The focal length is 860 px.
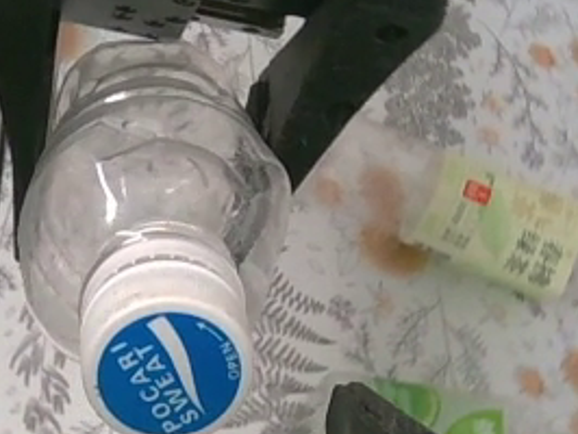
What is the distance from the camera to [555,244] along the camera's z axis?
0.542 meters

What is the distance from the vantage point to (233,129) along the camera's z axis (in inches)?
7.49

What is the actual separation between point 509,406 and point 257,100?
339 millimetres

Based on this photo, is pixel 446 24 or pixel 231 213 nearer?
pixel 231 213

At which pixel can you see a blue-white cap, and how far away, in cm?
(161, 361), 13.9 cm

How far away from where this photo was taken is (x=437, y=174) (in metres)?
0.534

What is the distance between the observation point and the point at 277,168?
194 mm

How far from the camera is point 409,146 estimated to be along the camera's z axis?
61.2 centimetres

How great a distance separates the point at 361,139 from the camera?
0.605m

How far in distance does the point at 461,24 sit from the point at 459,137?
0.339 ft

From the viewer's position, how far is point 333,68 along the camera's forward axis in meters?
0.220

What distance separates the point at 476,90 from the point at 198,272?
1.766ft

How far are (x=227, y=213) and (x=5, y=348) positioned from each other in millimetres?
339

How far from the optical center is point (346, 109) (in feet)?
0.767

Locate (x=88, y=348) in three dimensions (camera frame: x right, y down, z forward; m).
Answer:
(-0.034, 0.022, 0.139)

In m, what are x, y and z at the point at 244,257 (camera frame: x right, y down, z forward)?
(-0.010, 0.008, 0.179)

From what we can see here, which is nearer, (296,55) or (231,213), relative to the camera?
(231,213)

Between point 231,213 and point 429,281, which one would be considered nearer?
point 231,213
